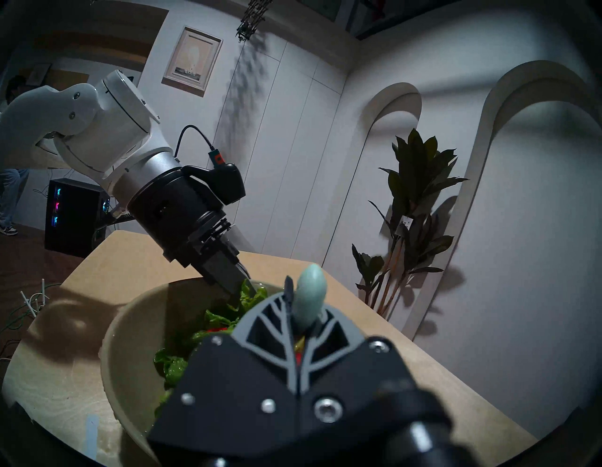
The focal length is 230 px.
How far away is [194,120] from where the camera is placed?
6.570 ft

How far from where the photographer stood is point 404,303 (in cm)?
144.6

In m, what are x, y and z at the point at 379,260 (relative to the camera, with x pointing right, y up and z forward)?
(0.474, -0.156, 1.309)

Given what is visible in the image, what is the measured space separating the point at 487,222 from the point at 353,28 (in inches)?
129.70

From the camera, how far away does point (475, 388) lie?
3.518 ft

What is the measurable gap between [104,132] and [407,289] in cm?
161.3

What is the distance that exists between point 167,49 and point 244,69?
2.419 ft

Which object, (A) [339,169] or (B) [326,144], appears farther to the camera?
(B) [326,144]

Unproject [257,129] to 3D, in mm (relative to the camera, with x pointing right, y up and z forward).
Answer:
(-410, 1062, 2260)

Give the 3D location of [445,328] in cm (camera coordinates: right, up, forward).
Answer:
(94.1, -60.3, 134.0)

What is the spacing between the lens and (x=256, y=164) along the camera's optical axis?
2.354 meters

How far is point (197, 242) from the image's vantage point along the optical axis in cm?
19.0

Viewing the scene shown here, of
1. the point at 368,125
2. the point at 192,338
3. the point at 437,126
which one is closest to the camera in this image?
the point at 192,338

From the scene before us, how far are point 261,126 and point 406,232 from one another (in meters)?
1.754

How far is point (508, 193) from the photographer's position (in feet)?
3.820

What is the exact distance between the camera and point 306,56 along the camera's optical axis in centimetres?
224.1

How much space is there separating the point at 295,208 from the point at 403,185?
1.495 m

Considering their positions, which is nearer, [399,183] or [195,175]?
[195,175]

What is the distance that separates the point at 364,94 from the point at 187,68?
5.698 ft

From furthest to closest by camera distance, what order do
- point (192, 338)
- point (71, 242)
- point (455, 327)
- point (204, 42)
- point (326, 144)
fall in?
point (326, 144) → point (204, 42) → point (71, 242) → point (455, 327) → point (192, 338)

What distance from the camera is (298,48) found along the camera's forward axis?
86.03 inches

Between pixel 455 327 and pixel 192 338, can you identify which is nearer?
pixel 192 338

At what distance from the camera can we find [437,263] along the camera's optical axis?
1399 millimetres
